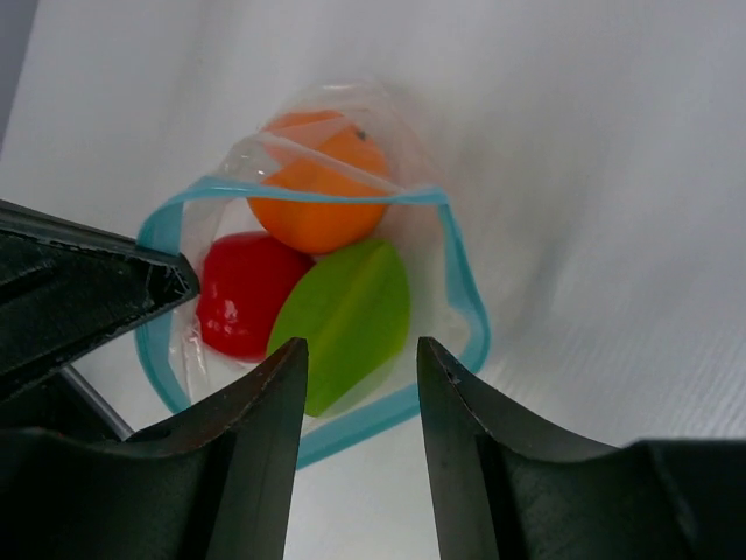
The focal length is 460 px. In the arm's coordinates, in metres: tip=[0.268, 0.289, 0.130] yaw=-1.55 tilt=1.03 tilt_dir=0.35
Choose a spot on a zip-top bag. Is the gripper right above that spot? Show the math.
Zip-top bag: at (464, 306)
Going straight down, the gripper lands at: (461, 335)
Gap right in the picture ≈ 0.001 m
Gap up in the picture ≈ 0.016 m
Picture right, in the arm's axes = (cos(yaw), sin(yaw)) = (cos(-1.55), sin(-1.55)) = (0.021, -1.000)
Picture up, in the arm's axes = (-sin(yaw), cos(yaw)) = (1.000, 0.021)
Move = gap right * picture right + gap up * picture up = 0.001 * (0.021, -1.000) + 0.016 * (1.000, 0.021) = (0.016, -0.001) m
Target = tip + move = (0.268, 0.289) + (0.016, -0.001) = (0.284, 0.288) m
Distance to move = sqrt(0.016^2 + (-0.001)^2) = 0.016 m
Lined up (within 0.02 m)? 0.016 < 0.02, so yes
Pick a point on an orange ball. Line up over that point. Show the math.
Orange ball: at (317, 187)
Going straight down, the gripper lands at: (461, 335)
Gap right in the picture ≈ -0.048 m
Gap up in the picture ≈ 0.070 m
Picture right, in the arm's axes = (cos(yaw), sin(yaw)) = (cos(-1.55), sin(-1.55)) = (0.021, -1.000)
Picture up, in the arm's axes = (-sin(yaw), cos(yaw)) = (1.000, 0.021)
Move = gap right * picture right + gap up * picture up = -0.048 * (0.021, -1.000) + 0.070 * (1.000, 0.021) = (0.069, 0.049) m
Target = tip + move = (0.268, 0.289) + (0.069, 0.049) = (0.337, 0.338) m
Distance to move = sqrt(0.069^2 + 0.049^2) = 0.085 m
Lined up before the move (within 0.02 m)? 0.085 >= 0.02, so no
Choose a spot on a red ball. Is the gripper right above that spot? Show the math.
Red ball: at (243, 294)
Going straight down, the gripper lands at: (461, 335)
Gap right in the picture ≈ -0.100 m
Gap up in the picture ≈ 0.021 m
Picture right, in the arm's axes = (cos(yaw), sin(yaw)) = (cos(-1.55), sin(-1.55)) = (0.021, -1.000)
Picture up, in the arm's axes = (-sin(yaw), cos(yaw)) = (1.000, 0.021)
Move = gap right * picture right + gap up * picture up = -0.100 * (0.021, -1.000) + 0.021 * (1.000, 0.021) = (0.019, 0.100) m
Target = tip + move = (0.268, 0.289) + (0.019, 0.100) = (0.287, 0.389) m
Distance to move = sqrt(0.019^2 + 0.100^2) = 0.102 m
Lined up (within 0.02 m)? 0.102 >= 0.02, so no
